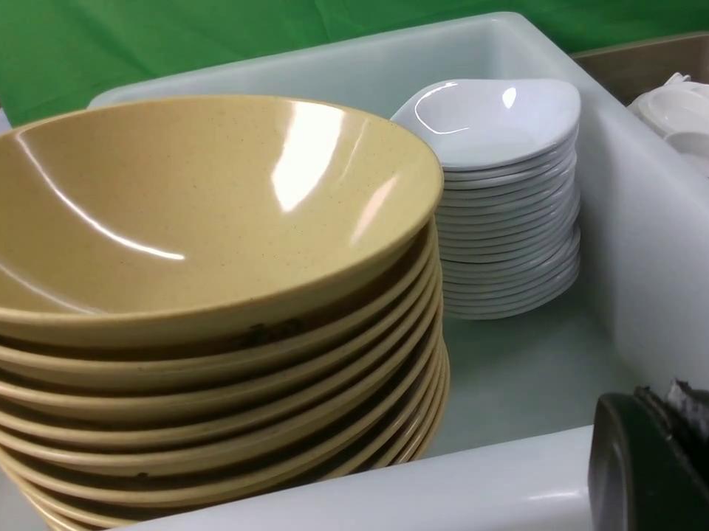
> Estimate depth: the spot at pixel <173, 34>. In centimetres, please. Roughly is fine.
64 centimetres.
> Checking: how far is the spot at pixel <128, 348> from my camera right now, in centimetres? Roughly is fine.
22 centimetres.
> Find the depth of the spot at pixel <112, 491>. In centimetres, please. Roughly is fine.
24 centimetres.
